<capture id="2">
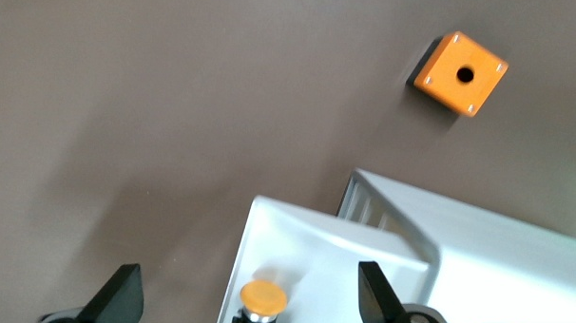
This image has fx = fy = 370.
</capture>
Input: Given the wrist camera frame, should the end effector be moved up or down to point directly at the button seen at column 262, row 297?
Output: In my own camera frame, to point at the button seen at column 262, row 297 I have to go down.
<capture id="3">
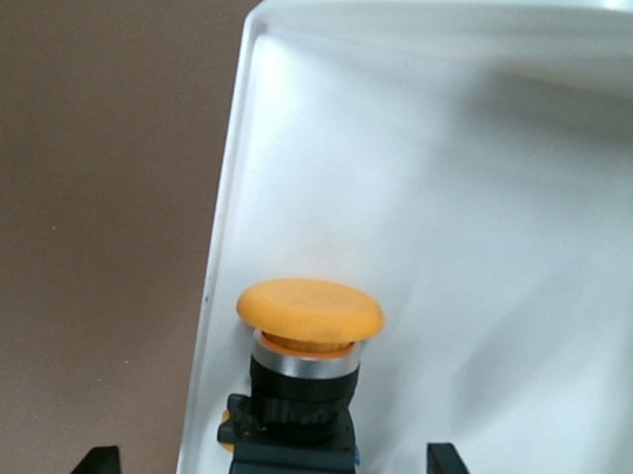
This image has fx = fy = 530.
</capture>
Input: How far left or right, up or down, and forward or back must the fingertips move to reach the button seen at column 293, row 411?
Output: The TCP reaches the button seen at column 293, row 411 after a tool-frame translation of 0.007 meters to the right, 0.023 meters up and 0.023 meters back.
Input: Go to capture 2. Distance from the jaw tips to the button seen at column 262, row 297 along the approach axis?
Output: Projected onto the approach axis, the distance from the fingertips to the button seen at column 262, row 297 comes to 0.124 meters.
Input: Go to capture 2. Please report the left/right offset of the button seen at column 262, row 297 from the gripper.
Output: The left-right offset of the button seen at column 262, row 297 with respect to the end effector is 0.003 meters to the right.
